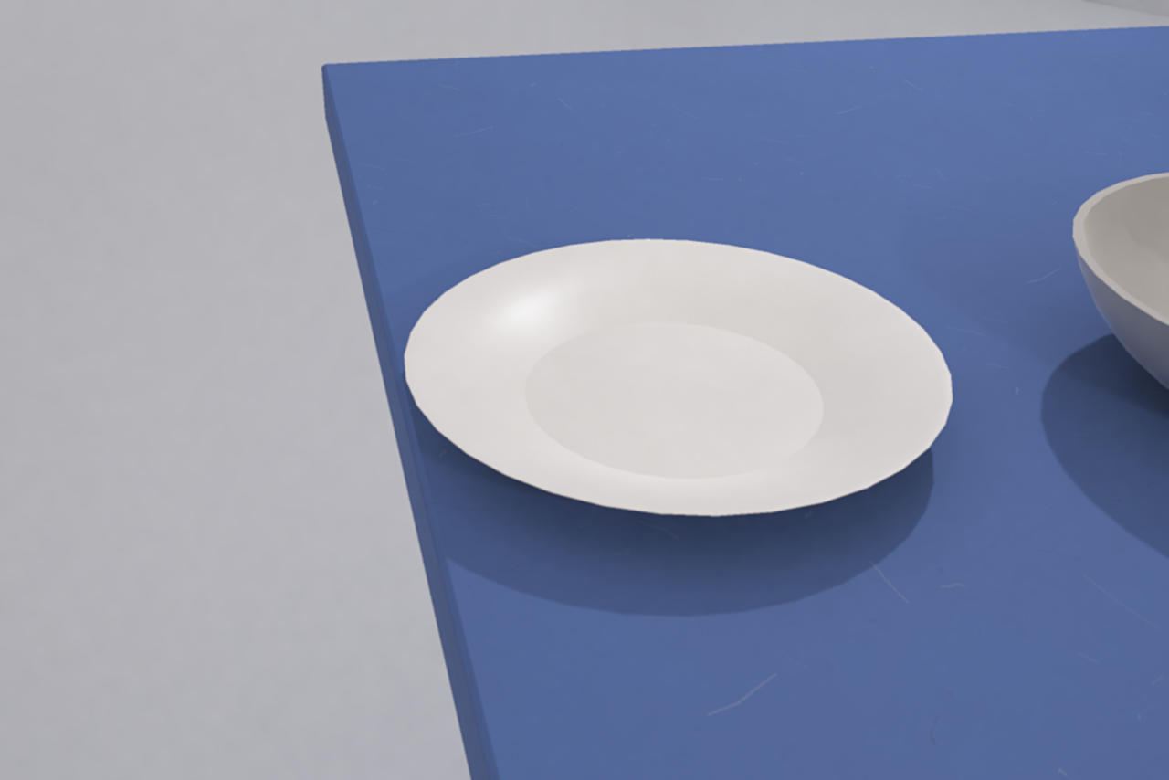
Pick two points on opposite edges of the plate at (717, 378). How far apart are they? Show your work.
True size ≈ 15.1 cm
Opposite edges: (406, 367), (951, 387)
Apparent size = √((951 − 406)² + (387 − 367)²) = 545 px
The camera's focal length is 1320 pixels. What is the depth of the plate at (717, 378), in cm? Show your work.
Distance = focal length × true size ÷ apparent size = 1320 × 15.1 ÷ 545 = 36.6 cm
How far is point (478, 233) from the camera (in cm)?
48.6
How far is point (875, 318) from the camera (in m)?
0.405
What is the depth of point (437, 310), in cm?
39.7
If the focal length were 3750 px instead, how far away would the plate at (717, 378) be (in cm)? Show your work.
Distance = focal length × true size ÷ apparent size = 3750 × 15.1 ÷ 545 = 103.9 cm
